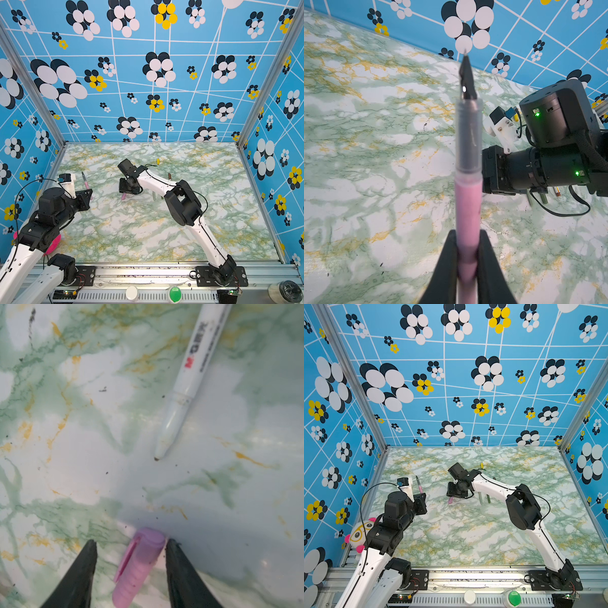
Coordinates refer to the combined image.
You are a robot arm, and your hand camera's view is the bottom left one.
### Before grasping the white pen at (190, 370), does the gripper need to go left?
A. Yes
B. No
B.

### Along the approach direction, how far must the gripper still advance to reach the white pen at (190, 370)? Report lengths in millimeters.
12 millimeters.

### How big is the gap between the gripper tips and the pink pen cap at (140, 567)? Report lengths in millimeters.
10 millimeters.

